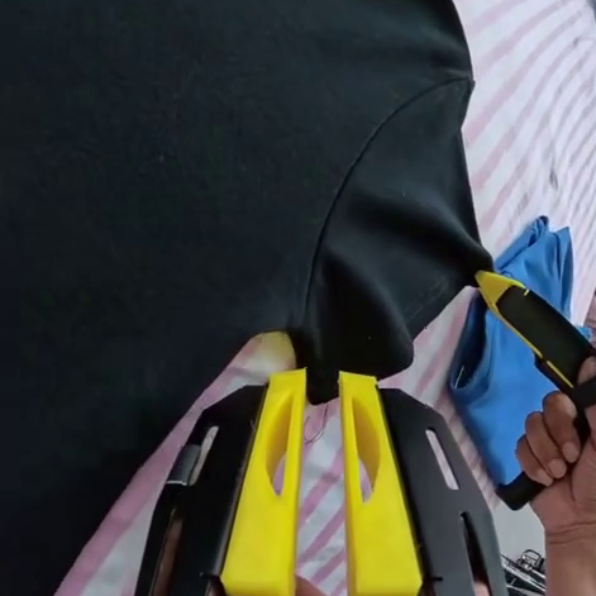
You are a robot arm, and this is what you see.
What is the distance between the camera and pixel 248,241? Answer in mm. About 155 millimetres from the camera.
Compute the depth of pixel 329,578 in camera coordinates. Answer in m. Looks like 0.226 metres.
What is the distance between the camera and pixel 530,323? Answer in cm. Approximately 20.1 centimetres.
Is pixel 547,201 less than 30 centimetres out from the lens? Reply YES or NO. NO
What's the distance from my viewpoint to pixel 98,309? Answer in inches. Close to 4.8 inches.
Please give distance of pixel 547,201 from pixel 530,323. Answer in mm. 254 millimetres
